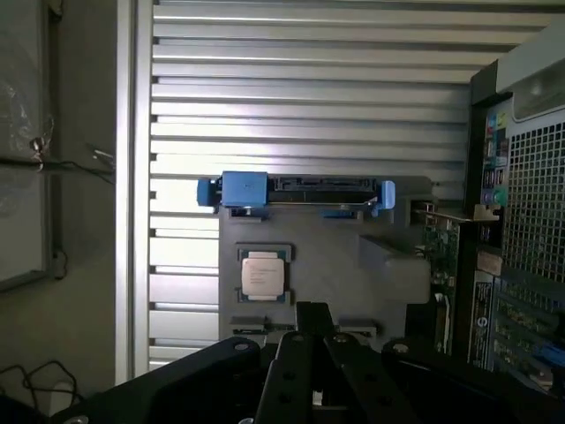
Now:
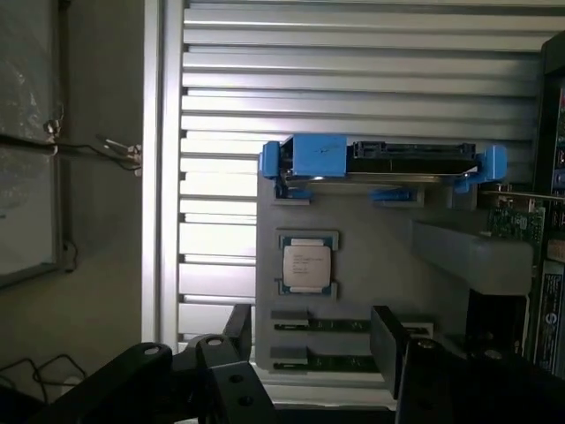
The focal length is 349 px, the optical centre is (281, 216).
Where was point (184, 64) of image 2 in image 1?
[153, 94]
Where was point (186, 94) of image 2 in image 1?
[155, 121]
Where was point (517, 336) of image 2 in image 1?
[440, 337]
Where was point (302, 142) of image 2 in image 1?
[229, 178]
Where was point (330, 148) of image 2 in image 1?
[253, 183]
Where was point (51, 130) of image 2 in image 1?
[37, 147]
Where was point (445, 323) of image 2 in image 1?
[389, 327]
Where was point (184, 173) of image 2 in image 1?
[154, 192]
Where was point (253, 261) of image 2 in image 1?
[217, 272]
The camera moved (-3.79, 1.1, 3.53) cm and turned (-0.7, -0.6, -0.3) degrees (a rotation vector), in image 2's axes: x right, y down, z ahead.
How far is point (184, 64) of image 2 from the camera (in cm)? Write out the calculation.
Same point in image 1: (153, 94)
Lens distortion: small
With the camera's turn undone = (153, 94) rotated by (0.7, 0.6, 0.3) degrees = (157, 89)
Disparity in x = 157 - 184 = -27 px
Pixels from centre = 157 - 281 = -124 px
Depth = (focal length · move right - pixels from centre · move ahead) / disparity = (349 · (-3.79) - (-124) · 3.53) / (-27) = (-1322.71 - (-437.72)) / (-27) = -884.99 / (-27) = 32.8 cm
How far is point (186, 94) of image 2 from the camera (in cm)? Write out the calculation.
Same point in image 1: (155, 121)
Lens distortion: small
With the camera's turn undone = (155, 121) rotated by (0.7, 0.6, 0.3) degrees = (159, 116)
Disparity in x = 159 - 186 = -27 px
Pixels from centre = 159 - 281 = -122 px
Depth = (focal length · move right - pixels from centre · move ahead) / disparity = (349 · (-3.79) - (-122) · 3.53) / (-27) = (-1322.71 - (-430.66)) / (-27) = -892.05 / (-27) = 33.0 cm
